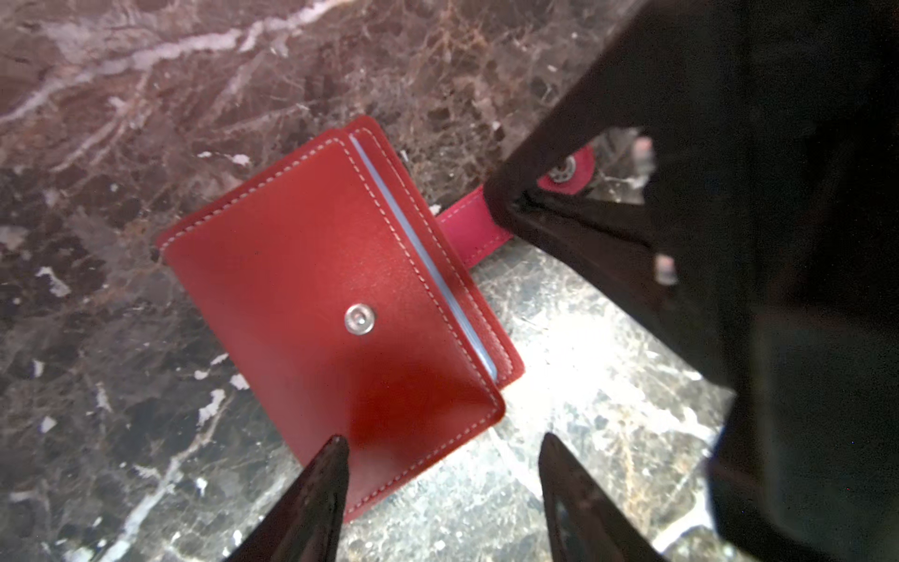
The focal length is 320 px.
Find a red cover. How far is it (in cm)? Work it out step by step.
Pixel: (301, 247)
Opposite edges: (259, 174), (445, 454)
Apparent span = sqrt((445 - 259)^2 + (454 - 174)^2) = 336 px
Physical span ≈ 10.3 cm
Distance from the camera = focal length * physical span / apparent span = 320 * 10.3 / 336 = 9.8 cm
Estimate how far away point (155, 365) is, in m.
0.118
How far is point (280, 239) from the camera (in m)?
0.098
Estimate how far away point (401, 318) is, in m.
0.101
